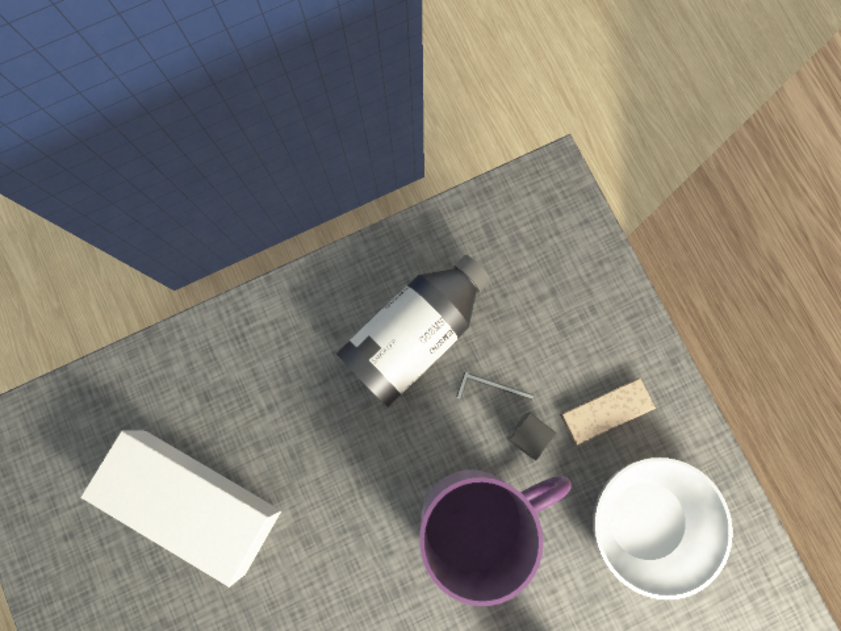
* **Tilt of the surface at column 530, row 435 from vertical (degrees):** 90
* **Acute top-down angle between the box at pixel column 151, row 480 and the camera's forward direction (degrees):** 58
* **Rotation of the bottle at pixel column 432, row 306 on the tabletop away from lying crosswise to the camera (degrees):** 44
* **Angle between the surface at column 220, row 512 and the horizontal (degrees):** 0
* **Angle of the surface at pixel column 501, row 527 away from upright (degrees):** 90
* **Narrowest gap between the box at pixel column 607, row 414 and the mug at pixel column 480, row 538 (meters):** 0.040
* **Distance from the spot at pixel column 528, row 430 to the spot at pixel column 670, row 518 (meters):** 0.138
